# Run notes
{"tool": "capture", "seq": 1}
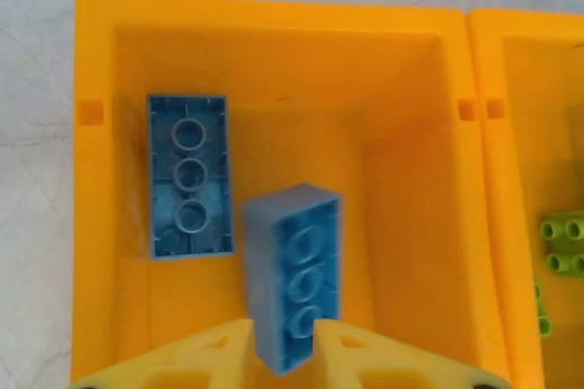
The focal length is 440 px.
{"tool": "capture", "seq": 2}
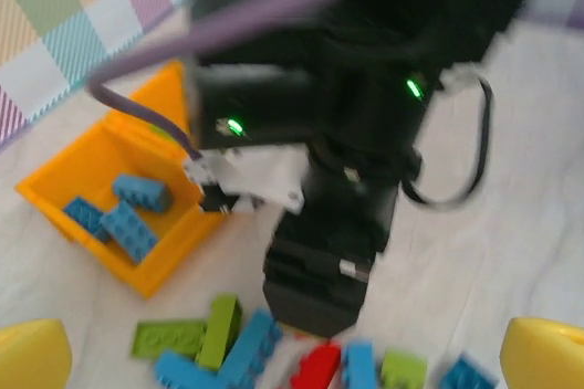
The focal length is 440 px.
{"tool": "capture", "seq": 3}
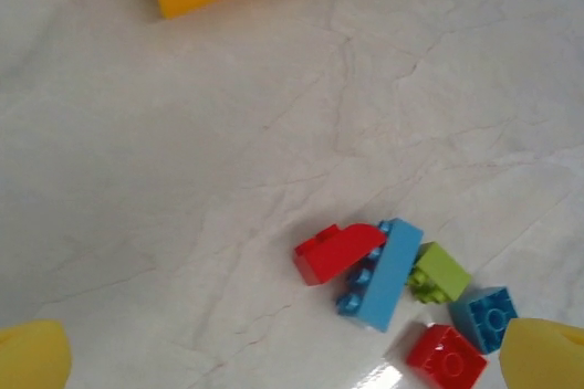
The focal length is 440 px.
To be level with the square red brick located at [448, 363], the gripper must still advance 10.8 centimetres.
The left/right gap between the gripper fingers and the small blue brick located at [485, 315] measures 12.3 centimetres right.
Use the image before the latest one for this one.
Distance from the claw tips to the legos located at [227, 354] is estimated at 28.9 centimetres.
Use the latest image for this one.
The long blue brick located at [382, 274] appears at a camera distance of 24.5 centimetres.
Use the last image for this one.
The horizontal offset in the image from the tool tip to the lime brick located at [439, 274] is 9.2 centimetres right.
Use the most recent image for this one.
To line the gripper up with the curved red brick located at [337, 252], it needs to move 3.1 centimetres right.
